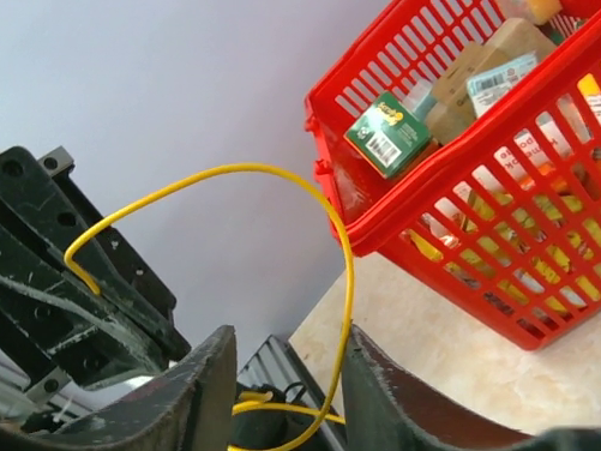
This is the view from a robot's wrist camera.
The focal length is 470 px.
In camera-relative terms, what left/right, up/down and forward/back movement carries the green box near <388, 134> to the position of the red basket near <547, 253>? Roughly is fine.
Right 10 cm, down 13 cm, back 14 cm

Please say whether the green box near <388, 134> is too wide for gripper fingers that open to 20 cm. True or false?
False

